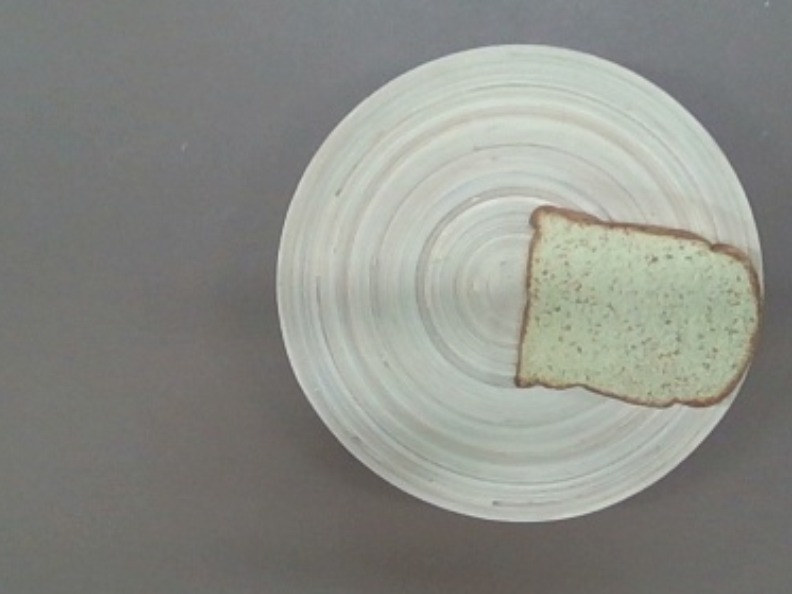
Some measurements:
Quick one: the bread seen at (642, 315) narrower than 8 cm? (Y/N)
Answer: N.
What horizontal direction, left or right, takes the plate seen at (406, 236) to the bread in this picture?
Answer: Right.
